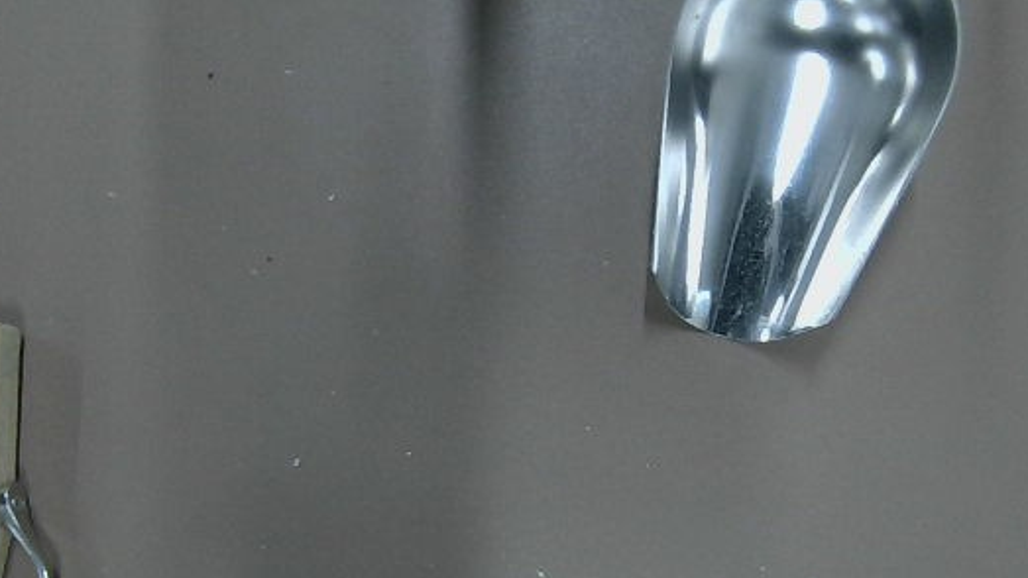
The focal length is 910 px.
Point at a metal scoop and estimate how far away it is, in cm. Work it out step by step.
Location: (804, 130)
Endpoints: (663, 120), (925, 149)
Span in pixels = √((925 - 663)² + (149 - 120)²) = 264 px
Real span ≈ 9.3 cm
Distance from the camera = focal length · real span / span in pixels = 910 · 9.3 / 264 = 32.1 cm
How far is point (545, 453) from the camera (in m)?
0.350
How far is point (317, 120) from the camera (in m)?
0.355
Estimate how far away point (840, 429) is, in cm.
34.8
